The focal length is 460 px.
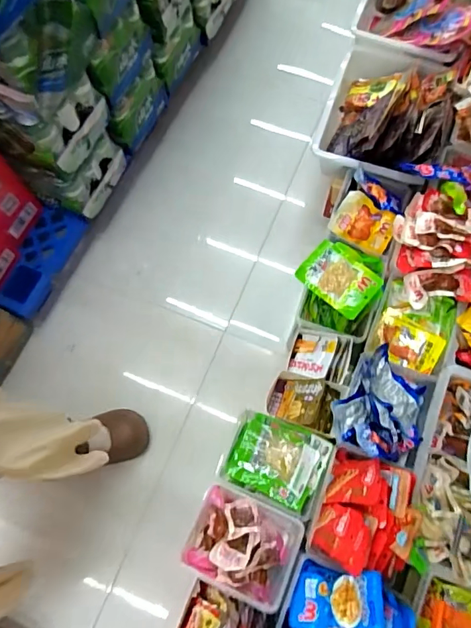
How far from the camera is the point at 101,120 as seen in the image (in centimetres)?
104.1

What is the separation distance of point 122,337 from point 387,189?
2.490ft

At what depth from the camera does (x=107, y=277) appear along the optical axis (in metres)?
1.256

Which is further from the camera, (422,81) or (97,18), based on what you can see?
(422,81)

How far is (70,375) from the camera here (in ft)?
3.776

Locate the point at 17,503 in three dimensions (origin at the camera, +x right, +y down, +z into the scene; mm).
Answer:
(-497, 433, 1076)

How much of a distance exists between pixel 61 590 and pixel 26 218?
2.814 ft

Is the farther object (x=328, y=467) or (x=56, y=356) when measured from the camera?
(x=56, y=356)

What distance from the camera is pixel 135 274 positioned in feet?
4.320

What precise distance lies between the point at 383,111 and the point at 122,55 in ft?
1.931

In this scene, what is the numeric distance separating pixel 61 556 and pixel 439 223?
1107mm

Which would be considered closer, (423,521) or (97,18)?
(423,521)

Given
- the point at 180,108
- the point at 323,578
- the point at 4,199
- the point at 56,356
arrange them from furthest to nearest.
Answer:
1. the point at 180,108
2. the point at 56,356
3. the point at 4,199
4. the point at 323,578

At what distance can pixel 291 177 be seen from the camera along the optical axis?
4.573 ft

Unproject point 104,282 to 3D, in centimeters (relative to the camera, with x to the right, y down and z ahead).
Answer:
(-34.9, -8.4, 125.0)

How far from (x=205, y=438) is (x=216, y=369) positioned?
0.178 meters

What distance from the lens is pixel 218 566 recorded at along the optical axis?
0.840 m

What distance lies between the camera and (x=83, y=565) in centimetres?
106.7

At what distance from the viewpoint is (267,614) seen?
2.593 ft

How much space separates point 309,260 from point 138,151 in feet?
2.038

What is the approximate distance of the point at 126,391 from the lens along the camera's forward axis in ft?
3.786

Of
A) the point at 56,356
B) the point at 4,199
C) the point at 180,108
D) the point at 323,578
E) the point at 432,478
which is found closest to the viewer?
the point at 323,578

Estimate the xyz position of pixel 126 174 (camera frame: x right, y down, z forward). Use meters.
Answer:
(-0.292, -0.375, 1.247)
